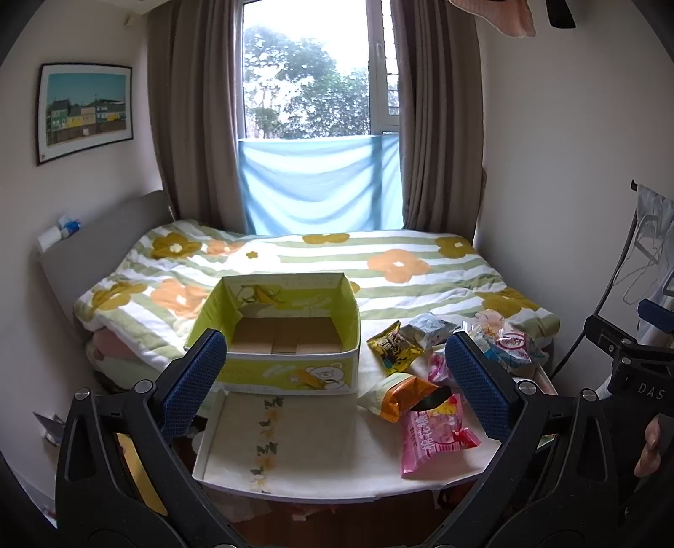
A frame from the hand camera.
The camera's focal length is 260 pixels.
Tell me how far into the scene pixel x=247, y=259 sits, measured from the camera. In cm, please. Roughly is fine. 126 cm
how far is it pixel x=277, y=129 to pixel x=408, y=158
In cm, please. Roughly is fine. 87 cm
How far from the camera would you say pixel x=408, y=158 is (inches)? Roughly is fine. 56 in
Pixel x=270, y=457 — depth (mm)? 319 mm
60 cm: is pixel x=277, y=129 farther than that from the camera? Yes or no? yes
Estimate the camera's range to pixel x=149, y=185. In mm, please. 1332 mm
